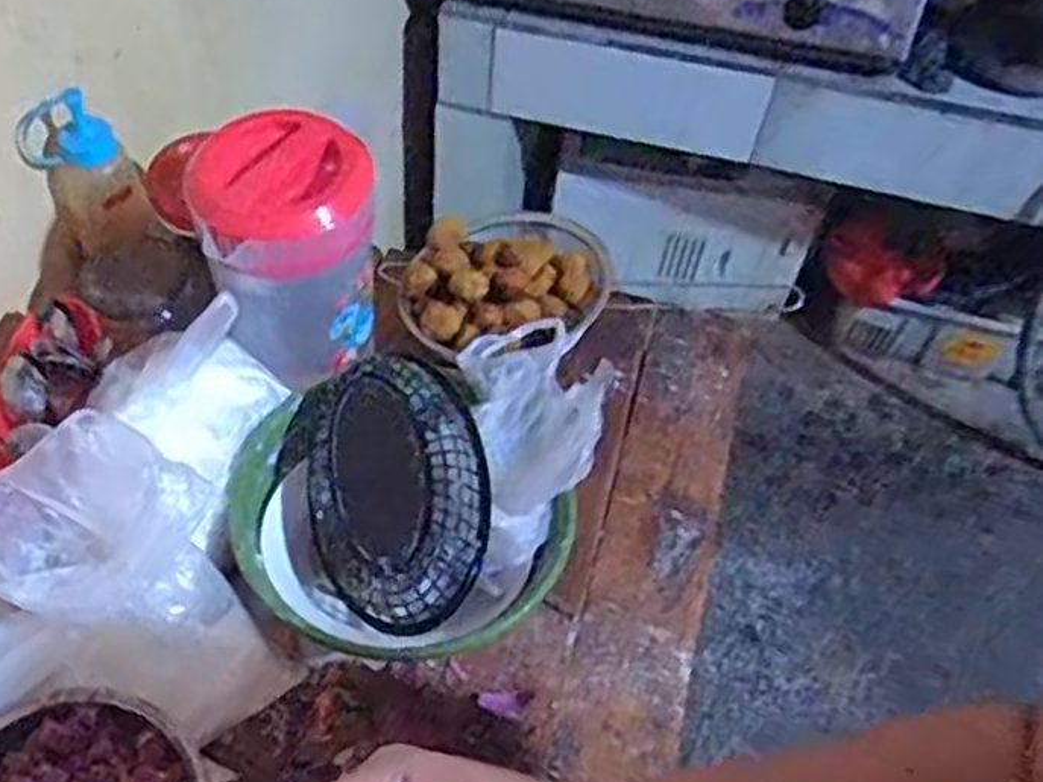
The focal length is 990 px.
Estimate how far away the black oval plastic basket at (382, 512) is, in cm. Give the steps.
Edge pixels: (387, 353), (387, 636)
True span ~ 19.9 cm
Apparent span = 636 - 353 = 283 px
Distance = focal length * true span / apparent span = 990 * 19.9 / 283 = 69.6 cm
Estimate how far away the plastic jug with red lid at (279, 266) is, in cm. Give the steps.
Edge pixels: (293, 109), (293, 391)
True span ~ 21.0 cm
Apparent span = 391 - 109 = 282 px
Distance = focal length * true span / apparent span = 990 * 21.0 / 282 = 73.7 cm
